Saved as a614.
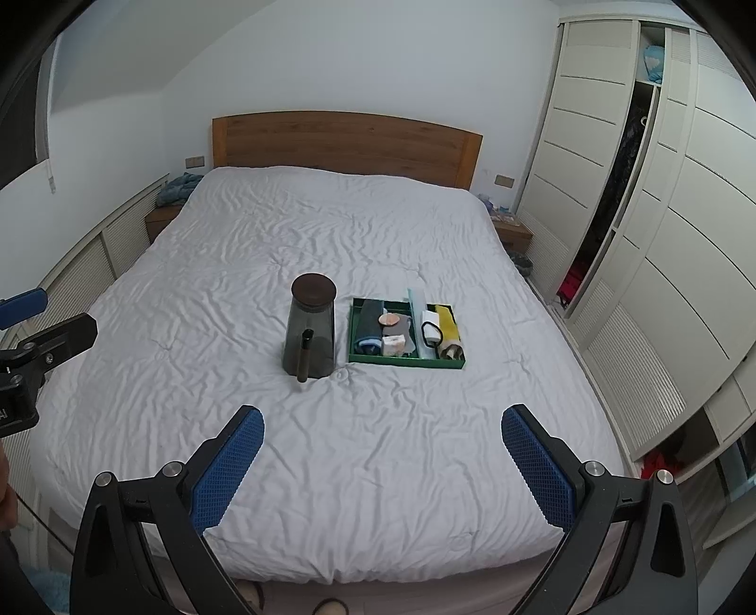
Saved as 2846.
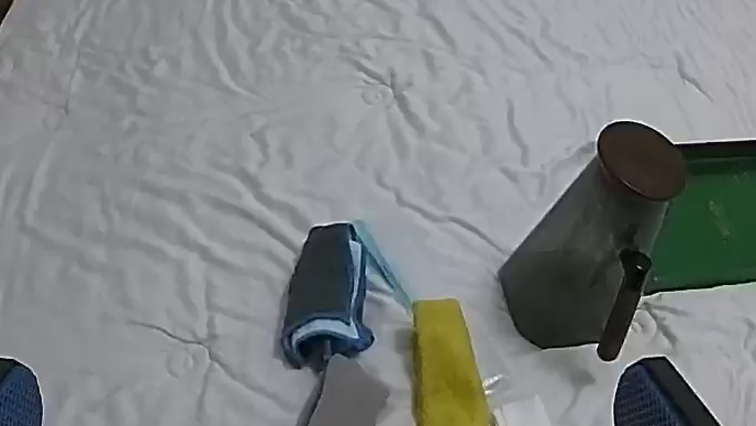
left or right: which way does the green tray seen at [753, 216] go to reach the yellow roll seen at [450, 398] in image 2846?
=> left
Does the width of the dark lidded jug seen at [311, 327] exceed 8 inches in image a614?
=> nope
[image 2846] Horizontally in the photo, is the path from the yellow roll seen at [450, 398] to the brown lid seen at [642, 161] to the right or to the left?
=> right
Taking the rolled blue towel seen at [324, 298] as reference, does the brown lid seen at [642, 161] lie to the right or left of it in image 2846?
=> right
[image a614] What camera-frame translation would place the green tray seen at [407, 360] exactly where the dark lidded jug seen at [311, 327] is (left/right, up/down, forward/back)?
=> left 8.4 inches, up 3.5 inches, back 6.0 inches
